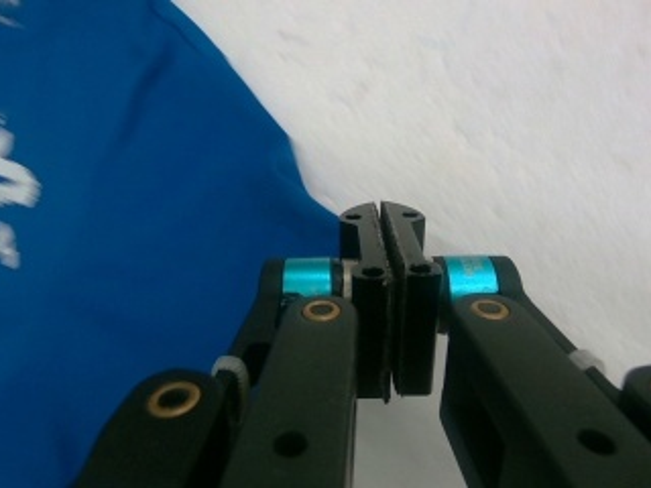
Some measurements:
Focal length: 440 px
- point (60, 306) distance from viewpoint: 140 millimetres
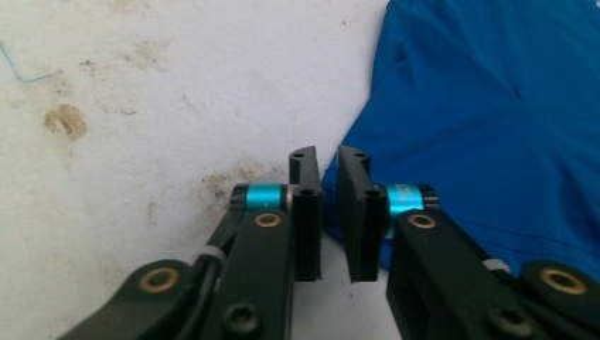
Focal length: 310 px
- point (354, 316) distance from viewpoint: 100 millimetres
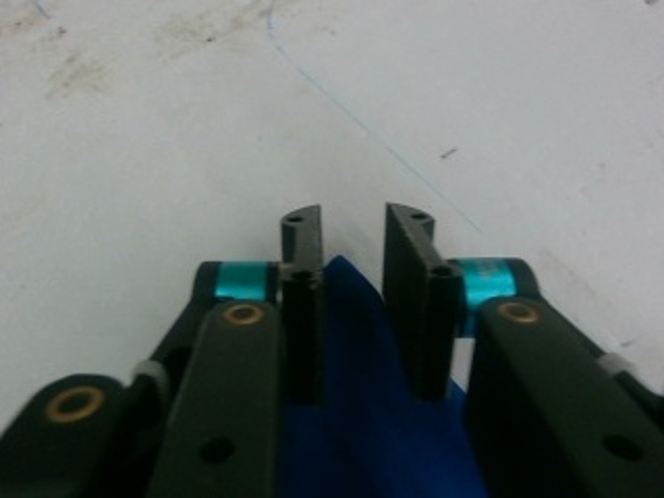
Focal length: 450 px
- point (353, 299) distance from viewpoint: 100 millimetres
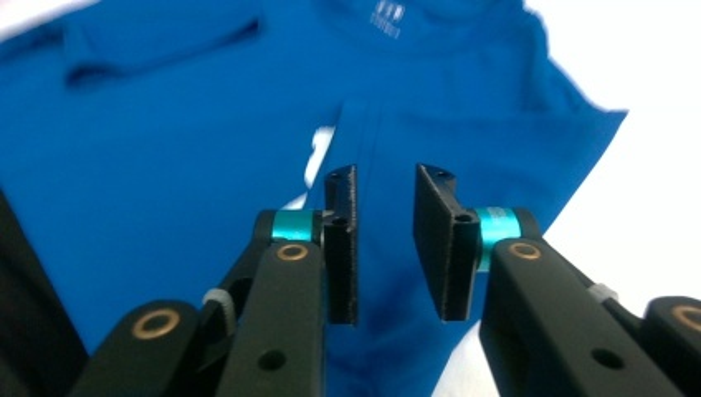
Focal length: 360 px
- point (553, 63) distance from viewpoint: 169 millimetres
